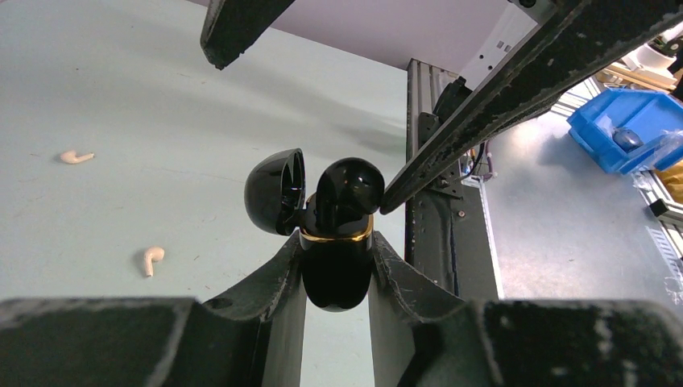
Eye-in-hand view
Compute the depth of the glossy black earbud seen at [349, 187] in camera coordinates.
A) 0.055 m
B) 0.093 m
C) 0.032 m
B) 0.093 m

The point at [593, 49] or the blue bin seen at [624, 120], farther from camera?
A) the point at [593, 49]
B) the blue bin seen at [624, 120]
B) the blue bin seen at [624, 120]

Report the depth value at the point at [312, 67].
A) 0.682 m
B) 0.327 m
A) 0.682 m

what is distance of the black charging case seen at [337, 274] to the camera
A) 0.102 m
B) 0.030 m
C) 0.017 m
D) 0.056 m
A) 0.102 m

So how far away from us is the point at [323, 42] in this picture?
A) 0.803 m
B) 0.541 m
A) 0.803 m

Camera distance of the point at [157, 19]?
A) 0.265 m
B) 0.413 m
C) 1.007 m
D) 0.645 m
D) 0.645 m

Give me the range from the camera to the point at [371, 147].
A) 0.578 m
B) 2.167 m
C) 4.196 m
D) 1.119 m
A) 0.578 m

